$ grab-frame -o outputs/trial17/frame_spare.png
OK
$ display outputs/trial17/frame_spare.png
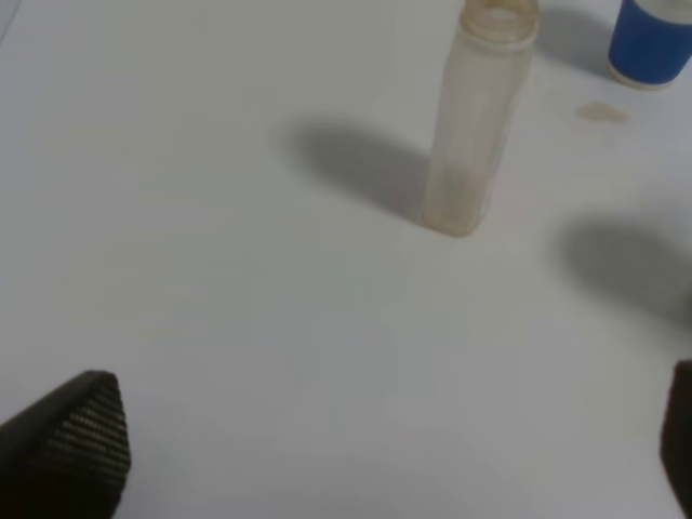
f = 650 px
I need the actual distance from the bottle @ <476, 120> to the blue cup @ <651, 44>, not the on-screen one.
They're about 23.2 cm apart.
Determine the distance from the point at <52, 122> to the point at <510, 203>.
Close to 34.2 cm.
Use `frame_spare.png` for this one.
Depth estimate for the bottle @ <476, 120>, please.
Approximately 37.4 cm.
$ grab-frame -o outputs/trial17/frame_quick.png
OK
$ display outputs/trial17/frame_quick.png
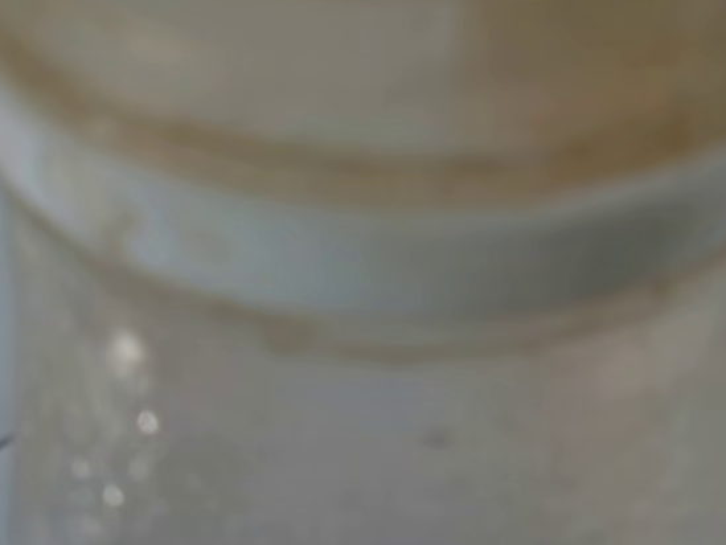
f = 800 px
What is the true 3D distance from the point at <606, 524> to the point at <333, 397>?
Roughly 5.7 cm.
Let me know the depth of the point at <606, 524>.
It's 15.3 cm away.
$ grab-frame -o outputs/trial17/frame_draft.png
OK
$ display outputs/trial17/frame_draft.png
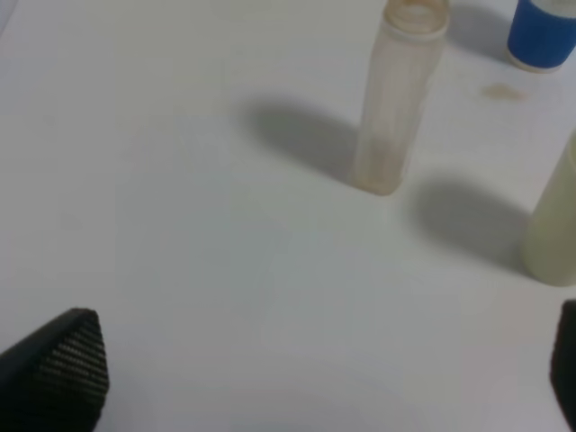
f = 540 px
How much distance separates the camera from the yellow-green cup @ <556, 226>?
Around 36.8 cm.
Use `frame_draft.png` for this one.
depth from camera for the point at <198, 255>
About 39.7 cm.
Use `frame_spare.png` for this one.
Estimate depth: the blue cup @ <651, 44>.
51.4 cm or so.
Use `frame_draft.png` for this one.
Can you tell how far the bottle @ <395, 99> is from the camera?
37.4 cm or so.
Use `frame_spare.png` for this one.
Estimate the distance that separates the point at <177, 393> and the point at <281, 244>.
Somewhere around 12.0 cm.
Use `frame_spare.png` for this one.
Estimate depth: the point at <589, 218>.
46.2 cm from the camera.
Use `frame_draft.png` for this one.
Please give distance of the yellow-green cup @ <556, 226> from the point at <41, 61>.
Straight line: 47.0 cm.
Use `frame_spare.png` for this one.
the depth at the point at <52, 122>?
It's about 49.2 cm away.
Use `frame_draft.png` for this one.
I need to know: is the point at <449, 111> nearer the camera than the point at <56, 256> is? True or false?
False
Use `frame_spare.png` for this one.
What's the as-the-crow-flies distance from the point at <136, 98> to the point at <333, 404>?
I'd say 30.1 cm.
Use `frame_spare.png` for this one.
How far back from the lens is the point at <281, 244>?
43.1 cm, roughly.
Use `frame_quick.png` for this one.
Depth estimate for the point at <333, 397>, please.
Roughly 16.3 cm from the viewpoint.
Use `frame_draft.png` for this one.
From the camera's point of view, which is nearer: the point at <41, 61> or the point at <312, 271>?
The point at <312, 271> is in front.
